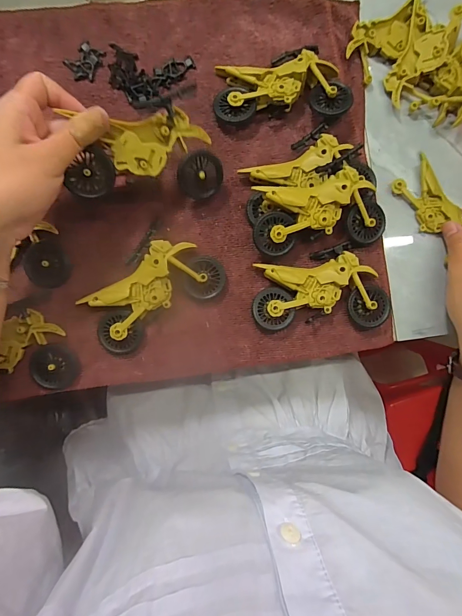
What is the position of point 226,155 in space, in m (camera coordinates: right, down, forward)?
(-0.004, -0.140, 0.311)

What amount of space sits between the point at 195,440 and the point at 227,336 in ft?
0.426

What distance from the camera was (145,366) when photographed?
0.302 m

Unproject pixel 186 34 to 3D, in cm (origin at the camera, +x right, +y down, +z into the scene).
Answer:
(-4.0, -24.9, 30.9)

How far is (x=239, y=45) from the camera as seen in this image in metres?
0.310

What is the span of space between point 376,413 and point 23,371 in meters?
0.405

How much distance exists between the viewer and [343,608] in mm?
163

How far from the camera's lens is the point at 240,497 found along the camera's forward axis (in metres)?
0.223

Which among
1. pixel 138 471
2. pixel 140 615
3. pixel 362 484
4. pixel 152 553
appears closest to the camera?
pixel 140 615

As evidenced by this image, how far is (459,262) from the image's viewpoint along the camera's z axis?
28.9 centimetres

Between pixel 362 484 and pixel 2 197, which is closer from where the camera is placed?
pixel 2 197

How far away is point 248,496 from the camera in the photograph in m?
0.224

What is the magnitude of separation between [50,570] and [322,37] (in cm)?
46.4

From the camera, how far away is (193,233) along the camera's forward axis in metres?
0.307

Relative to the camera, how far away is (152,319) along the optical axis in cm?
30.3

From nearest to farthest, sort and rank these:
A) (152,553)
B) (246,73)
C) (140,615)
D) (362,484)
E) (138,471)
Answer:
(140,615) < (152,553) < (362,484) < (246,73) < (138,471)

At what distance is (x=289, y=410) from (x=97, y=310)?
0.221m

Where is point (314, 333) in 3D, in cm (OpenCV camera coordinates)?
(7.6, 2.3, 31.1)

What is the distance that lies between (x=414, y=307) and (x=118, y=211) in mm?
288

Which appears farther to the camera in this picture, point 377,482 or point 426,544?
point 377,482

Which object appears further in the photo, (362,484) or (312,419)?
(312,419)

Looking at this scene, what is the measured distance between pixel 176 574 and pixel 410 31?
1.502ft

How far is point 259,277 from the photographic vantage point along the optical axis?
1.014ft
